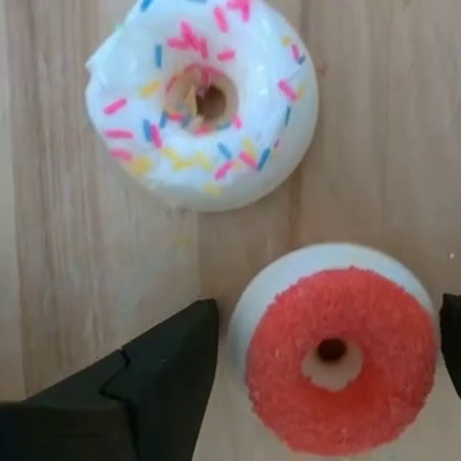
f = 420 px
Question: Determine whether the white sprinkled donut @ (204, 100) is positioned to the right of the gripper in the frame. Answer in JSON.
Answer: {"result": false}

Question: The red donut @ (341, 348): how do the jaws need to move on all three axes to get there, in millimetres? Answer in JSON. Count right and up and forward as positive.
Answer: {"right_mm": 2, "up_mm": -1, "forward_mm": -17}

